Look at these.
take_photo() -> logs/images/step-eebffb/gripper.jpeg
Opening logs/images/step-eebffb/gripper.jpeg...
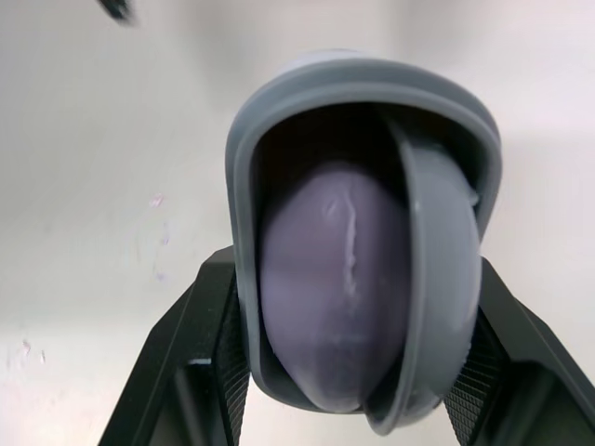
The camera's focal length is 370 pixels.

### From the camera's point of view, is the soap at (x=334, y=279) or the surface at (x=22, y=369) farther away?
surface at (x=22, y=369)

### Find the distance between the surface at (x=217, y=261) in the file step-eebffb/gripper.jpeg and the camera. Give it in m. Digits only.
0.072

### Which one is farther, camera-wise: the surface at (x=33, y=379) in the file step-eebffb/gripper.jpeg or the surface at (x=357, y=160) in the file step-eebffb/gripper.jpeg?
surface at (x=33, y=379) in the file step-eebffb/gripper.jpeg

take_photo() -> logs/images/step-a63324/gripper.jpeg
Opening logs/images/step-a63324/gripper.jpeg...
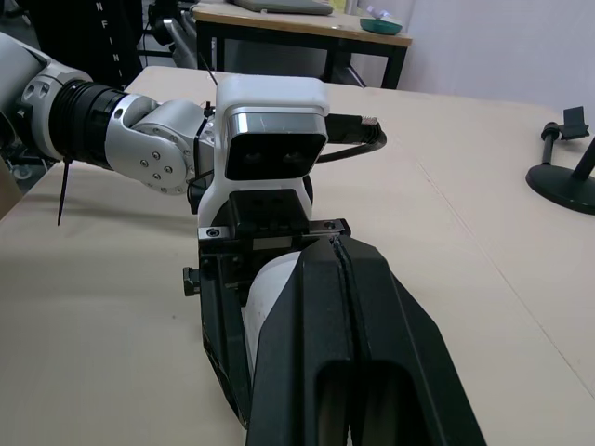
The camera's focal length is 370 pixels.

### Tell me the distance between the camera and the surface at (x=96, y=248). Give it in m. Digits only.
0.286

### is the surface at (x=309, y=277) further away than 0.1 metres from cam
no

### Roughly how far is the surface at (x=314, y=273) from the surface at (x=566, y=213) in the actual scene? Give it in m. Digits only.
0.468

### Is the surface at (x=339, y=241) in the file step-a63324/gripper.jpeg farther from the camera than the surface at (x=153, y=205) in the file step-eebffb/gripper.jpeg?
no

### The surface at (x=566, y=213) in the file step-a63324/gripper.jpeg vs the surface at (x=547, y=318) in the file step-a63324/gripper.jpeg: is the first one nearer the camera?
no

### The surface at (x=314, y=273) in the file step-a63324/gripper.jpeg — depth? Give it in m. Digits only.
0.071

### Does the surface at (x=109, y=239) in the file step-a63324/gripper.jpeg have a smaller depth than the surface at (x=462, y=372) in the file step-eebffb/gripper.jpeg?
no

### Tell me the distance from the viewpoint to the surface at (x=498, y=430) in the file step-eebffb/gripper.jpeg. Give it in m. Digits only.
0.063

